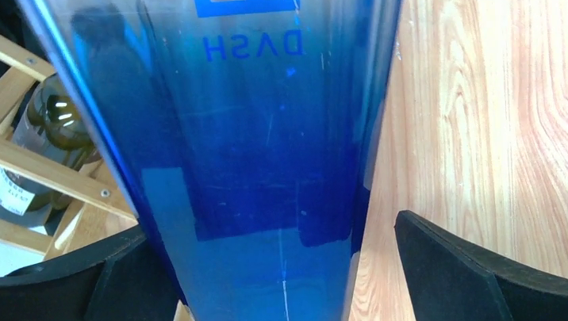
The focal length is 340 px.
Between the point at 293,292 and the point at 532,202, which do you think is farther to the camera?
the point at 532,202

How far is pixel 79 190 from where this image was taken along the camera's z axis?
29.7 cm

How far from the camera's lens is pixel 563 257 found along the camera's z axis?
21.2cm

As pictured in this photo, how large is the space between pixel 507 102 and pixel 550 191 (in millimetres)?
63

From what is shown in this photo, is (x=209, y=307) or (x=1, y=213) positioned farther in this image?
(x=1, y=213)

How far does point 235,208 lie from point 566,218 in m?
0.23

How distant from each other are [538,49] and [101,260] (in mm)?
250

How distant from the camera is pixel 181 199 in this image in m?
0.08

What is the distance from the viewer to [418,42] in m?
0.24

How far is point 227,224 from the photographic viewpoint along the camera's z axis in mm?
88

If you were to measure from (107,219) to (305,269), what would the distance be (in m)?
0.26

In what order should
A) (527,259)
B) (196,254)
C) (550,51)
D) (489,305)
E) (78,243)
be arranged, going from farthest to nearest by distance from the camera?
(78,243), (527,259), (550,51), (196,254), (489,305)

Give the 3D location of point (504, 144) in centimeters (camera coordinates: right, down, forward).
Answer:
(14.6, -1.1, 22.0)

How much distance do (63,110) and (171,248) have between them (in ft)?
0.88

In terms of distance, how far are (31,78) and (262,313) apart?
0.34 m

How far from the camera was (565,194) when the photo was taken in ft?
0.68

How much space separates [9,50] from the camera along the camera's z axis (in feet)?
1.06

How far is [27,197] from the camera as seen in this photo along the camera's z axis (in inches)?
13.58

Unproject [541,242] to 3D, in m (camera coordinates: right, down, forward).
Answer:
(0.171, 0.054, 0.217)

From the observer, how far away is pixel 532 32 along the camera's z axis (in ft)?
0.67

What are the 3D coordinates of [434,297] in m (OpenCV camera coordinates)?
(0.046, 0.042, 0.102)

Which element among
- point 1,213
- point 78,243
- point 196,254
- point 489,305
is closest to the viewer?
point 489,305

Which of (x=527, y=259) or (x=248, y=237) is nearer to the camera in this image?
(x=248, y=237)
